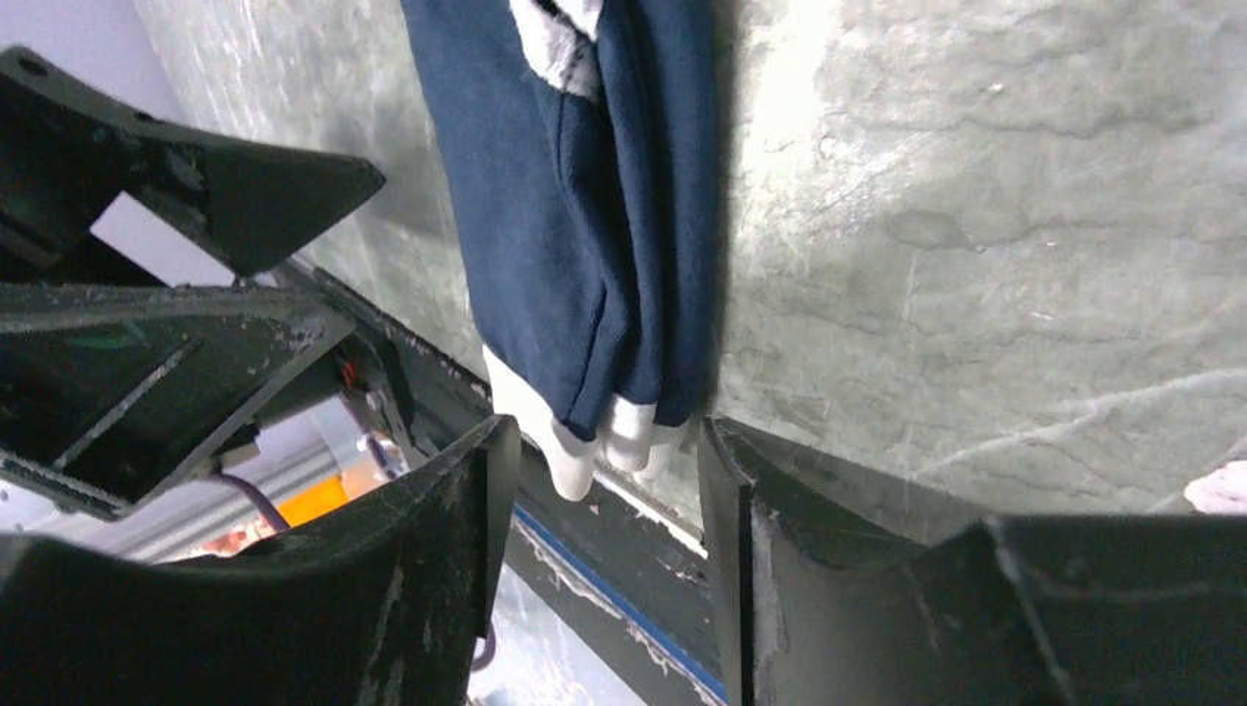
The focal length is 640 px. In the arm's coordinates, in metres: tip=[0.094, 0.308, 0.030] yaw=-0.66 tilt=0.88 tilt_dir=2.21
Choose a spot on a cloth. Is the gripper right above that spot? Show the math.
Cloth: at (565, 81)
Spot straight below the gripper: (610, 430)
Gap right in the image: about -0.010 m
Gap up in the image: about 0.075 m
Image right, in the arm's axes = (cos(yaw), sin(yaw)) = (cos(-0.66), sin(-0.66)) = (0.790, -0.613)
Image up, in the arm's axes = (-sin(yaw), cos(yaw)) = (0.613, 0.790)
Move = gap right * image right + gap up * image up = -0.010 * (0.790, -0.613) + 0.075 * (0.613, 0.790) = (0.038, 0.065) m
Target = tip + move = (0.094, 0.308) + (0.038, 0.065) = (0.132, 0.373) m
Distance to move = sqrt(0.038^2 + 0.065^2) = 0.075 m
Lined up (within 0.02 m)? 0.075 >= 0.02, so no
